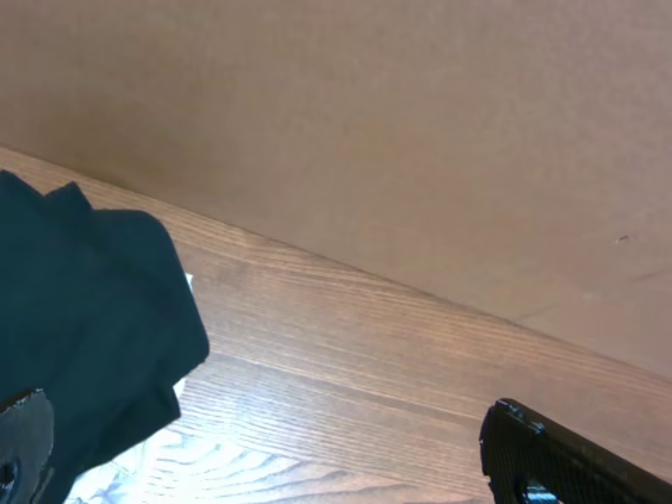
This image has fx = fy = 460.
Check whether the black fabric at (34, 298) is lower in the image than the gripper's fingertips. No.
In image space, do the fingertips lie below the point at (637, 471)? No.
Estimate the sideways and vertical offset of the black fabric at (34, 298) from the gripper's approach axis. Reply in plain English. Shift 5.8 inches to the left and 3.1 inches down.
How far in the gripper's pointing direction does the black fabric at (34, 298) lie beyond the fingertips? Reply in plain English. 6.7 inches.
